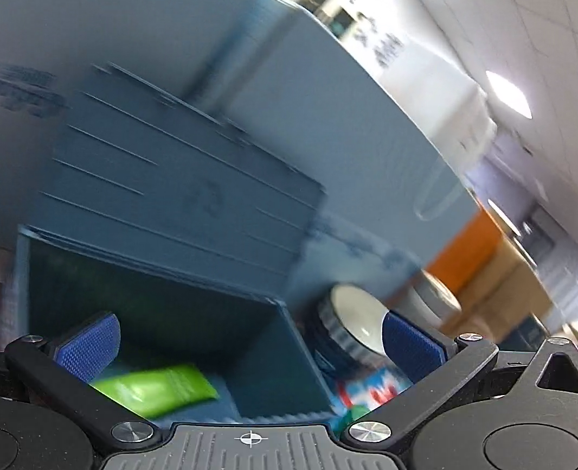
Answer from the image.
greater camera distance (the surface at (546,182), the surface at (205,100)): surface at (546,182)
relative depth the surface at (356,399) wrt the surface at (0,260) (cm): 22.3
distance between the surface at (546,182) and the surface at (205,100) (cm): 651.3
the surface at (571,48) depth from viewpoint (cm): 236.6
